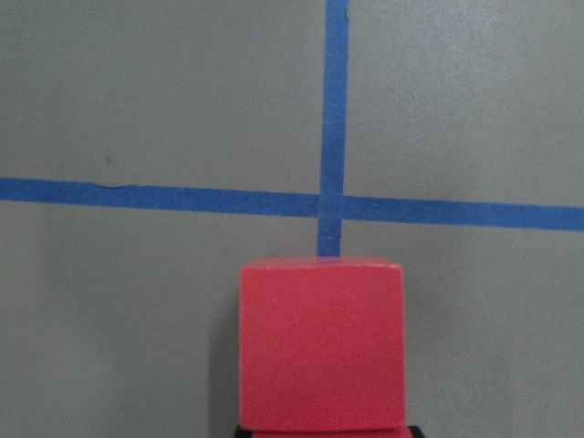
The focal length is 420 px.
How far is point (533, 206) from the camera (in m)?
0.17
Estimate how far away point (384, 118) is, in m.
0.18
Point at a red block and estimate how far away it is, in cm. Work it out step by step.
Location: (323, 367)
Edge pixels: (240, 347), (403, 347)
Size in pixels = 403 − 240 = 163 px
Real size ≈ 5.0 cm
Distance from the camera = focal length × real size / size in pixels = 420 × 5.0 / 163 = 12.9 cm
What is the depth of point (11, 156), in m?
0.18
